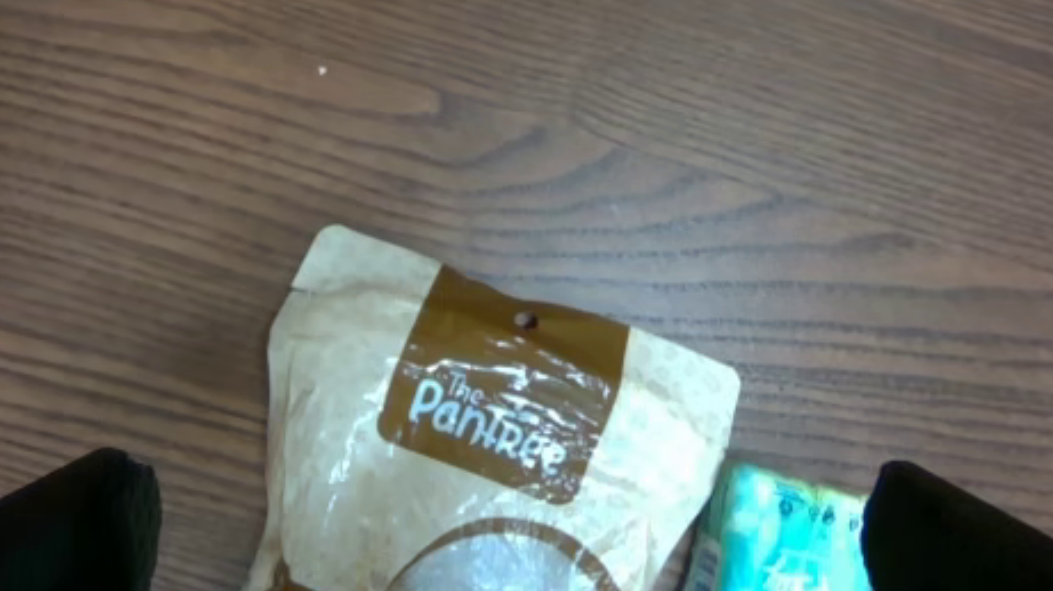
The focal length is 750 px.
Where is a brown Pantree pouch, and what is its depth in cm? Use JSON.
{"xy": [499, 432], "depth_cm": 23.0}
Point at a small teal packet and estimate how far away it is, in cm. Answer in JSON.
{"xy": [780, 587], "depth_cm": 22.9}
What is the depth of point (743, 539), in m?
0.232
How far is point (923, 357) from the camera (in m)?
0.275
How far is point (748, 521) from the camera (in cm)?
23.3
